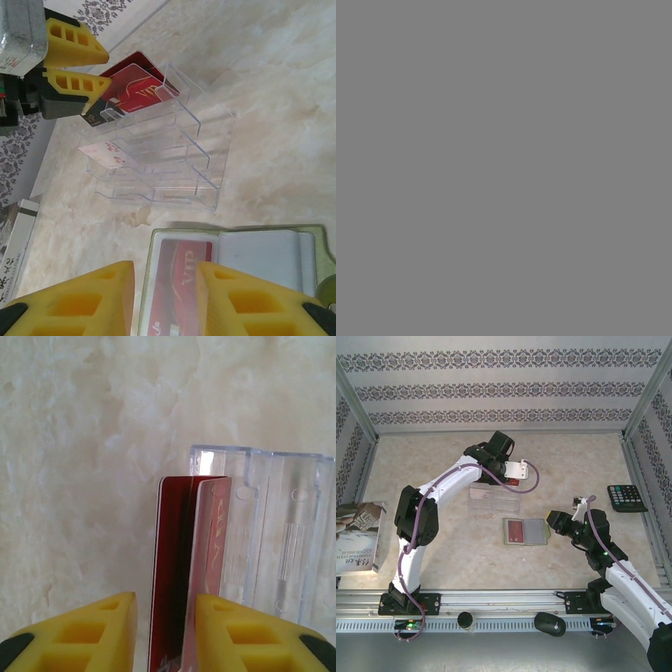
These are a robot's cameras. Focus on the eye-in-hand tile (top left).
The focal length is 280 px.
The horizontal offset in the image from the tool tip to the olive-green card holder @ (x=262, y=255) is 7 cm right.
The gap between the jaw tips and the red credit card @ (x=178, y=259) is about 16 cm.
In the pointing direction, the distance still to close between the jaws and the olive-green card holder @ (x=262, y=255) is 9 cm.
